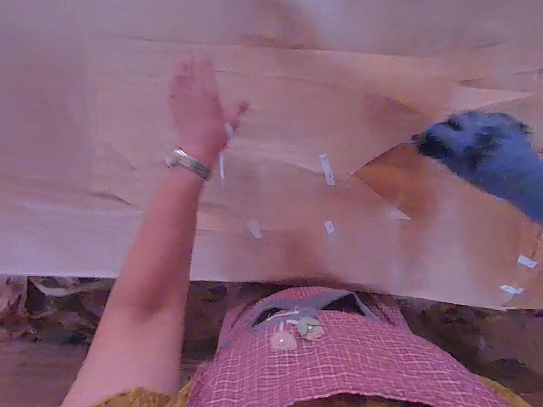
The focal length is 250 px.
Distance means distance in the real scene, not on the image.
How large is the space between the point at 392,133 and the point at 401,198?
0.121m

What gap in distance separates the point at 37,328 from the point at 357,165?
568 millimetres

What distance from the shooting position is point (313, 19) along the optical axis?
0.422 metres

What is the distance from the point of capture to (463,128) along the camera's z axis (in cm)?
34.3

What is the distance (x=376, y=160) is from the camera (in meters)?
0.448

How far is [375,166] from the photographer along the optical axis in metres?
0.450

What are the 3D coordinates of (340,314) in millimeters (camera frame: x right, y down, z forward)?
(79, 127, 284)

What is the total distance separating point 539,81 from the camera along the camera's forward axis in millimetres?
434

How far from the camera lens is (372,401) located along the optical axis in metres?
0.165

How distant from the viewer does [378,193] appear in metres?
0.461

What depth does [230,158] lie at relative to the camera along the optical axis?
44.5 cm

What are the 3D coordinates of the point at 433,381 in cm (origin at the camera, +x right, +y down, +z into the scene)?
(11.7, 12.9, 18.0)

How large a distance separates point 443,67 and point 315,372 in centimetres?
54.6

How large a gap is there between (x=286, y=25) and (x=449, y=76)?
0.313 metres

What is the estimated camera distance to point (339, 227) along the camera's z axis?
0.483m

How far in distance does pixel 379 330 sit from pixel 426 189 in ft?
1.012

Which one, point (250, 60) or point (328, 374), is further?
point (250, 60)

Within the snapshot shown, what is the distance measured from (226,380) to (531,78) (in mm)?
658

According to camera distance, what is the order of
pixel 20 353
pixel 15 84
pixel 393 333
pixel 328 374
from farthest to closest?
pixel 15 84, pixel 20 353, pixel 393 333, pixel 328 374

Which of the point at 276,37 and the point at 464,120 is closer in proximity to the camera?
the point at 464,120

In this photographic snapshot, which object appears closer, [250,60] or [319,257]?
[250,60]

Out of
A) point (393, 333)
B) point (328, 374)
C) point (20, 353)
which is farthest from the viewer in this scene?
point (20, 353)

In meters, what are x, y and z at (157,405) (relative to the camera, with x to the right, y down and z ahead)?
(-0.079, 0.139, 0.172)
